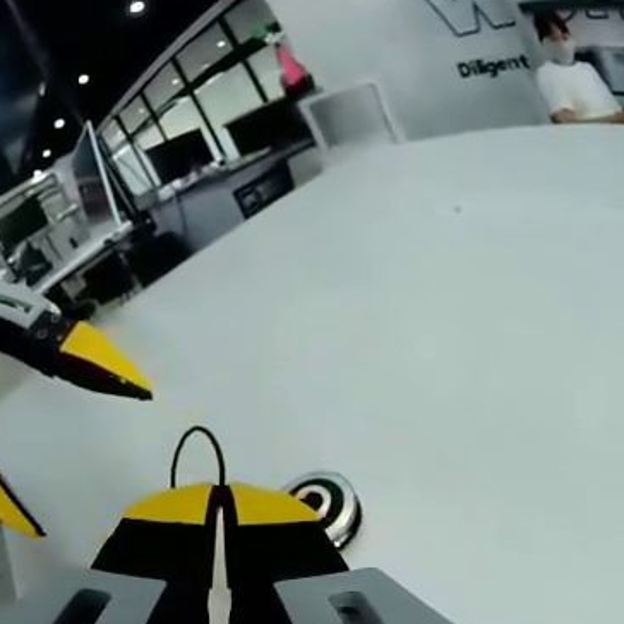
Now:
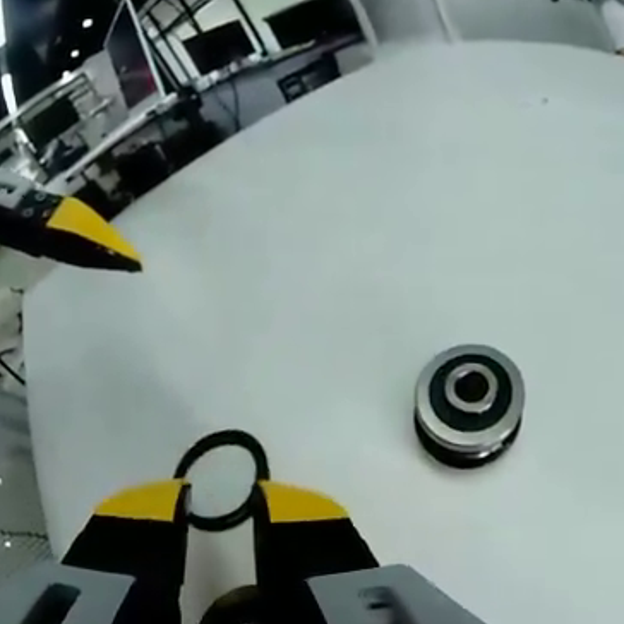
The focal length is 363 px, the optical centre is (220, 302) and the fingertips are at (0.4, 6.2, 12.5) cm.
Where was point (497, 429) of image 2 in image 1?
[339, 522]
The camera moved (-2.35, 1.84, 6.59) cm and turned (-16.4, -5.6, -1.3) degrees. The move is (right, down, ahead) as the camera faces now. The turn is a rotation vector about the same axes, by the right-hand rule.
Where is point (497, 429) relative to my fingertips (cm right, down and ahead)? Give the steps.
Same point in image 1: (339, 522)
Lens distortion: too large to triangulate
Depth ≈ 8.5 cm
Right of the camera ≈ 8.8 cm
Down from the camera ≈ 4.0 cm
Offset = (right, down, depth) − fingertips = (8.8, 4.0, 8.5) − (0.4, 6.2, 12.5) = (8.4, -2.2, -4.0) cm
Would closing now pinch that exact spot? no
